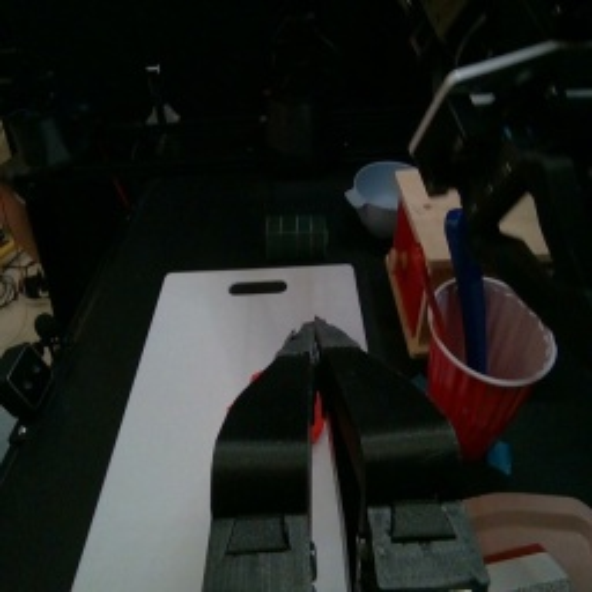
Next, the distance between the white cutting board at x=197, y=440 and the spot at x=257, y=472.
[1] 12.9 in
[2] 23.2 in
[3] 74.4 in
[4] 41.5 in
1
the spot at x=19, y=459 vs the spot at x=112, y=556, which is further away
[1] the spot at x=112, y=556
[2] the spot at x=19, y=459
2
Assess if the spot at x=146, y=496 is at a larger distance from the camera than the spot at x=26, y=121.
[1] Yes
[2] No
2
